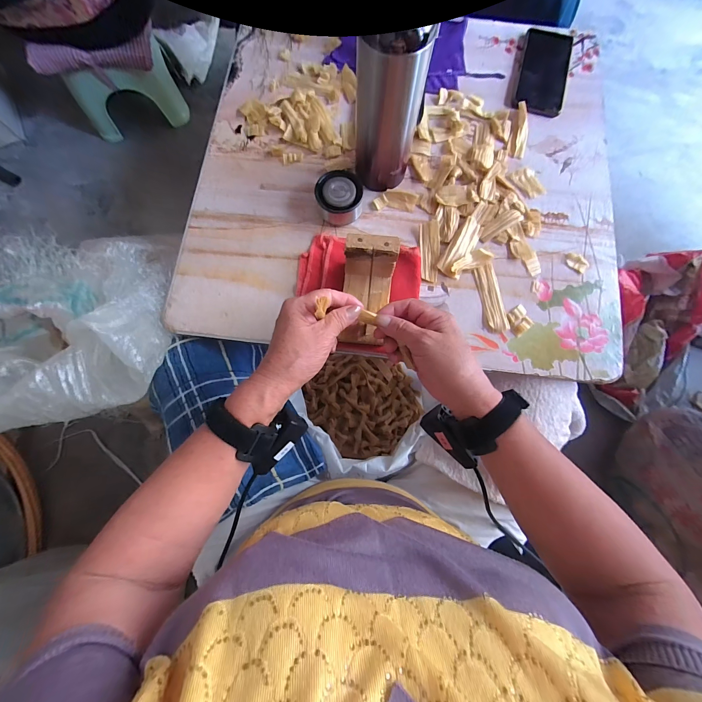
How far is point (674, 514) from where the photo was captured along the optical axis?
0.650m

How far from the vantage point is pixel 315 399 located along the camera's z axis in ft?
2.344

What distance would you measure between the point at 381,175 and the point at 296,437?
0.372 metres

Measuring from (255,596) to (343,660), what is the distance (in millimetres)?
60

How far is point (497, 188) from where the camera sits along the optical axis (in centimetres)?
44.4

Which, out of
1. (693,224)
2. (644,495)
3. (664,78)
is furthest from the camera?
(664,78)

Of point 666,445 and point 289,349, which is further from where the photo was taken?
point 666,445

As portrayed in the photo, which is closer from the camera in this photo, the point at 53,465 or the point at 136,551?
the point at 136,551

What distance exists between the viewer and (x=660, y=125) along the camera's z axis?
1.173m

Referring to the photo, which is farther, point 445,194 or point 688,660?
point 445,194

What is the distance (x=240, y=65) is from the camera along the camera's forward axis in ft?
1.684

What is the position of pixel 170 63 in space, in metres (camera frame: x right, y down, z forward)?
(-0.633, -1.009, 1.075)

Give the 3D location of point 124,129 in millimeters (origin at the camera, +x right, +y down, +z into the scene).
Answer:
(-783, -764, 1060)

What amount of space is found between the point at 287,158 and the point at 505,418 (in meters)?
0.464

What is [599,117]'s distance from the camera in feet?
1.579

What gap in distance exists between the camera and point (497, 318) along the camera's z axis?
0.404m

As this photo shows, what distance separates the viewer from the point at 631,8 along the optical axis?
1.254m

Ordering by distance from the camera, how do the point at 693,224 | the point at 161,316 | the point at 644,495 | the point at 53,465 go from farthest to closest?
1. the point at 693,224
2. the point at 53,465
3. the point at 644,495
4. the point at 161,316

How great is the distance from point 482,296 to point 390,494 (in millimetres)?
283

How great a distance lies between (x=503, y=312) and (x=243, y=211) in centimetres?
39.3

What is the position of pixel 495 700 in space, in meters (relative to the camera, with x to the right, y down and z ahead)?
(0.072, 0.173, 0.152)

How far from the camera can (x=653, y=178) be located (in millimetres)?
1034

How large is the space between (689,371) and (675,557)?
0.518 meters
